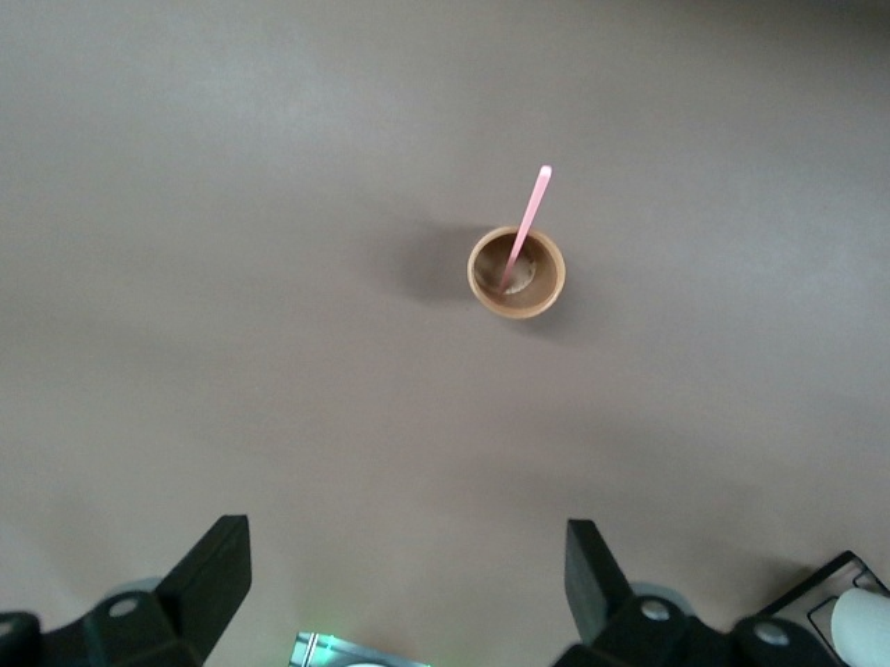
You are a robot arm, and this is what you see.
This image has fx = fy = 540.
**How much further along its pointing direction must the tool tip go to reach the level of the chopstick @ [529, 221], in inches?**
11.1 inches

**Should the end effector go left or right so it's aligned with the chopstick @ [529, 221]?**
right

